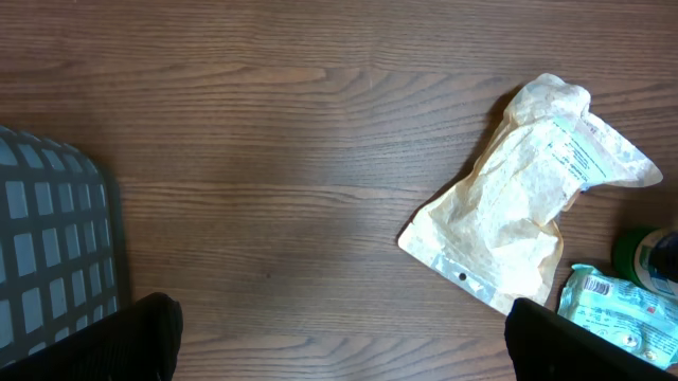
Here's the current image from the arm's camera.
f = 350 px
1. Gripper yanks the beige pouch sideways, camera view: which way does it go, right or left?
left
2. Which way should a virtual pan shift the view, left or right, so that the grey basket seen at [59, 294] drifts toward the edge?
right
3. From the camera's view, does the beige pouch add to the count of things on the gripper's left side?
no
